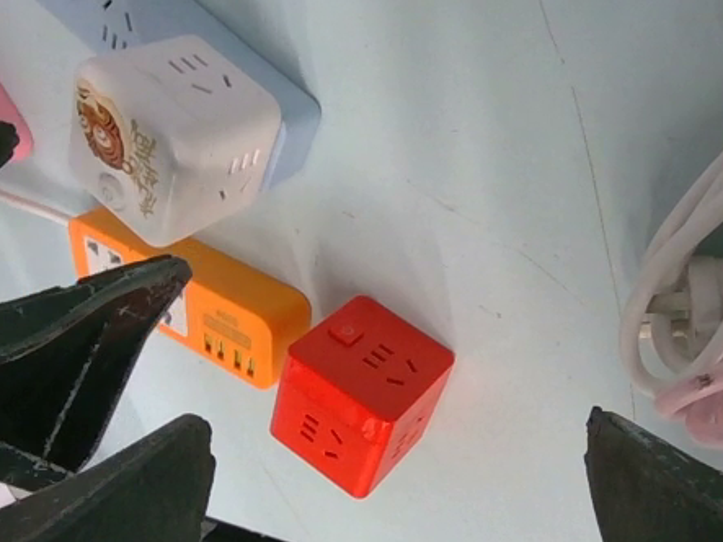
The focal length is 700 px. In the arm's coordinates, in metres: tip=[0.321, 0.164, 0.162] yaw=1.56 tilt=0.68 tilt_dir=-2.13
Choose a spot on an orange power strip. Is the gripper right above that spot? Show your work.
Orange power strip: at (239, 315)
Going straight down, the gripper lands at: (632, 213)
Gap right in the image ≈ -0.181 m
Gap up in the image ≈ -0.084 m
Image right, in the arm's axes = (cos(yaw), sin(yaw)) = (cos(1.56), sin(1.56)) = (0.011, 1.000)
Image up, in the arm's axes = (-sin(yaw), cos(yaw)) = (-1.000, 0.011)
Move = gap right × image right + gap up × image up = -0.181 × (0.011, 1.000) + (-0.084) × (-1.000, 0.011) = (0.082, -0.182) m
Goal = tip + move = (0.321, 0.164) + (0.082, -0.182) = (0.403, -0.018) m
Length of the move = √(0.082² + (-0.182)²) = 0.200 m
Lined up (within 0.02 m)? 0.200 ≥ 0.02, so no
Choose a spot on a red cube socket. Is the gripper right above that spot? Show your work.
Red cube socket: at (363, 379)
Going straight down, the gripper lands at: (632, 213)
Gap right in the image ≈ -0.091 m
Gap up in the image ≈ -0.082 m
Image right, in the arm's axes = (cos(yaw), sin(yaw)) = (cos(1.56), sin(1.56)) = (0.011, 1.000)
Image up, in the arm's axes = (-sin(yaw), cos(yaw)) = (-1.000, 0.011)
Move = gap right × image right + gap up × image up = -0.091 × (0.011, 1.000) + (-0.082) × (-1.000, 0.011) = (0.081, -0.092) m
Goal = tip + move = (0.321, 0.164) + (0.081, -0.092) = (0.402, 0.072) m
Length of the move = √(0.081² + (-0.092)²) = 0.123 m
Lined up (within 0.02 m)? 0.123 ≥ 0.02, so no
